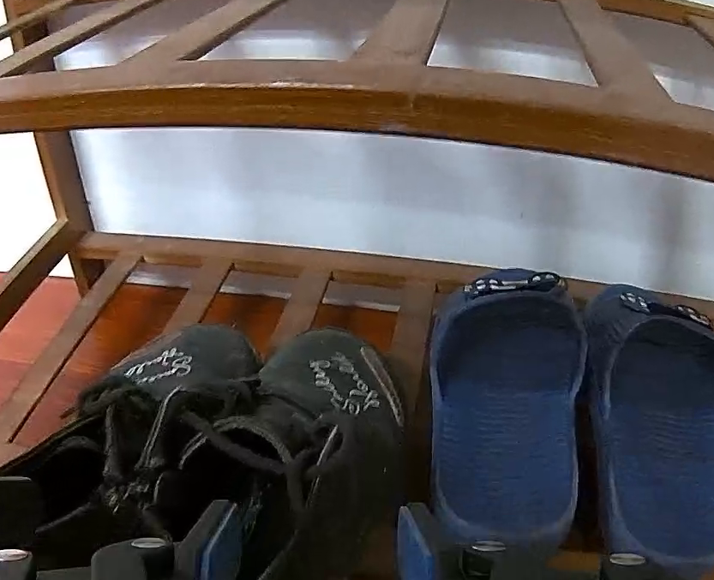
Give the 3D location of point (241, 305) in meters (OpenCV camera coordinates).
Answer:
(-0.088, 0.011, 0.481)

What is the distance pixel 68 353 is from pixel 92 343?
83 mm

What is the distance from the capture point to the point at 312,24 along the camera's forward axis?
358 millimetres

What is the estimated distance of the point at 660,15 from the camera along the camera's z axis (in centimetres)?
28.4

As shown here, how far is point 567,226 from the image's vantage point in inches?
15.88

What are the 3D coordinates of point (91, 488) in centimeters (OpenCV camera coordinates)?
(-9.5, 7.0, 20.8)

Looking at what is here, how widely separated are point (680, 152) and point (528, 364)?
0.21 meters

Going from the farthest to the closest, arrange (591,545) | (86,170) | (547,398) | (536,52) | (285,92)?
(86,170)
(536,52)
(547,398)
(591,545)
(285,92)

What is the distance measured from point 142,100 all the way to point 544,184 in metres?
0.30

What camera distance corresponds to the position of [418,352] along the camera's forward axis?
14.40 inches

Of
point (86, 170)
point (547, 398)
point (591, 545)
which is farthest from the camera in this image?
point (86, 170)

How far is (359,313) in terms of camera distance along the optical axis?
1.542ft

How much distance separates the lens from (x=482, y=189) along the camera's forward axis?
402mm

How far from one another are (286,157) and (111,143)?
133 millimetres

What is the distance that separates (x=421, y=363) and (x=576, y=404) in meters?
0.09

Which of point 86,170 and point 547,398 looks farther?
point 86,170

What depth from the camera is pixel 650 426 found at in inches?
11.42

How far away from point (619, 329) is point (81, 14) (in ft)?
1.17

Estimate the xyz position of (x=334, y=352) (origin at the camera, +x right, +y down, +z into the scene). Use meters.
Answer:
(-0.010, 0.028, 0.290)

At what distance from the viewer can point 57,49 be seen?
8.57 inches

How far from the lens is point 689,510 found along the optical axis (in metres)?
0.25

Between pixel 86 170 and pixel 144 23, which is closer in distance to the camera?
pixel 144 23

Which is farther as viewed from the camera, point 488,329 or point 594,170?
point 594,170
